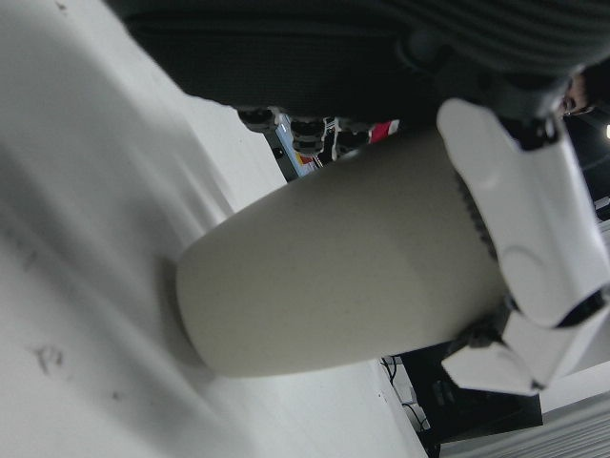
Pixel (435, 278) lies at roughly 0.11 m from the camera.
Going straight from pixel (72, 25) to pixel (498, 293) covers 0.18 m.
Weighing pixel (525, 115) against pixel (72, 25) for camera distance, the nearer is pixel (525, 115).
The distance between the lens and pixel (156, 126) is 0.22 m.
